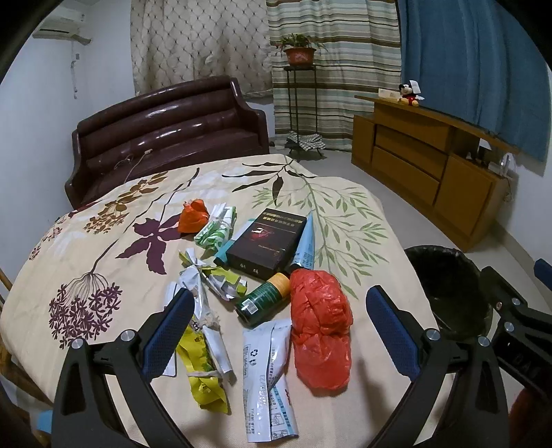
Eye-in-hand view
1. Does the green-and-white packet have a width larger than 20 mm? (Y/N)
Y.
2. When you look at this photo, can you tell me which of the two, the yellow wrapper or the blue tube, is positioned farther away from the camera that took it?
blue tube
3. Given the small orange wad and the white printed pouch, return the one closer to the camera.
white printed pouch
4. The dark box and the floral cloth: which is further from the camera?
floral cloth
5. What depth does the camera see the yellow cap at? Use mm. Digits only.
176
